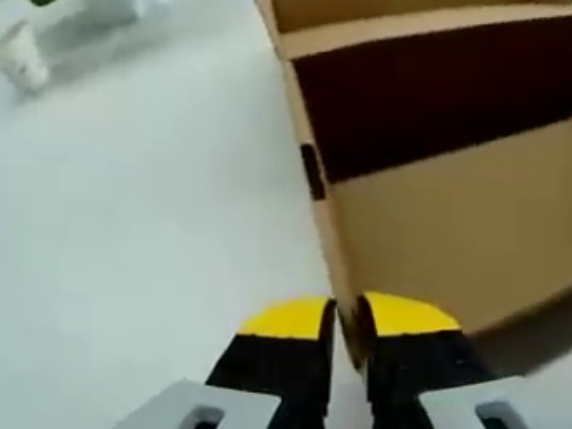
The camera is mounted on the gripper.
- What's the range from the camera to the white table at 77,188 in cm?
- 29.2 cm
- Looking at this photo, what's the depth of point 470,273 in cm?
- 18.8 cm
- Point 425,242 — depth in cm?
- 20.5 cm
- Who's closer to the camera, point 402,204 or point 286,389?
- point 286,389
